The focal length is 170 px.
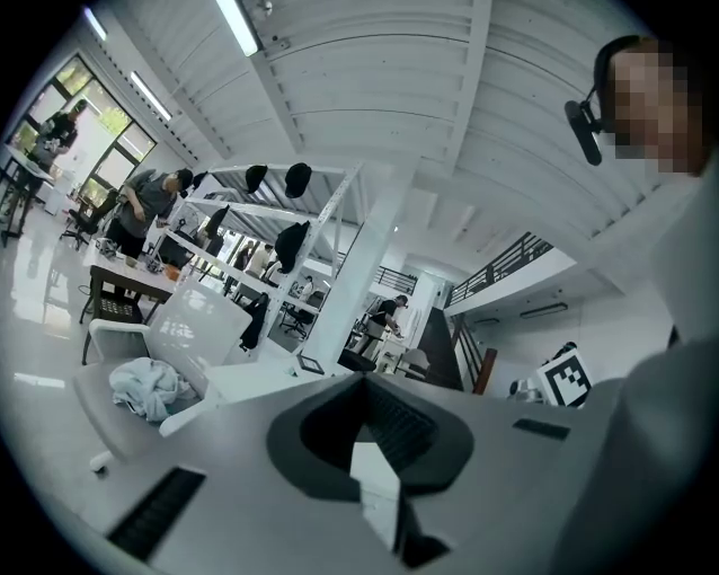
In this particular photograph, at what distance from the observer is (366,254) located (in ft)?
4.055

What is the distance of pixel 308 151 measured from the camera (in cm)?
186.4

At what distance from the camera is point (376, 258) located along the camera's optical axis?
1233 millimetres

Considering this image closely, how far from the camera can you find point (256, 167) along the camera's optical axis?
3.204 ft

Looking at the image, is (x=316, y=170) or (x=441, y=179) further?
(x=441, y=179)

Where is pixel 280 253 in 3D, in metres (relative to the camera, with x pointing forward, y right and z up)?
(0.728, -0.365, 0.159)

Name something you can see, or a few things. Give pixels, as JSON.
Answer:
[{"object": "white panelled ceiling", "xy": [371, 89]}]

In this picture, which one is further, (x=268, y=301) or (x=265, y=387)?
(x=268, y=301)

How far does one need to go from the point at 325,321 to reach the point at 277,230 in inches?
31.57

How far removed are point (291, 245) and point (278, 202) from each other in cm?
126.2

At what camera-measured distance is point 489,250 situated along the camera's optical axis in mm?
3929

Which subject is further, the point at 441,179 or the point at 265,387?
the point at 441,179

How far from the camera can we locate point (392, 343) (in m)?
2.858

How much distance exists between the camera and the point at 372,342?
191.3 cm

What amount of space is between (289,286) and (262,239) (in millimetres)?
1214

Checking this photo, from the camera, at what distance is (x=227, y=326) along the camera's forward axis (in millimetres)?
578

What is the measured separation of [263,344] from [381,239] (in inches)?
40.96

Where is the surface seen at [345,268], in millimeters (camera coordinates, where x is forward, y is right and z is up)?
(1230, -103, 137)
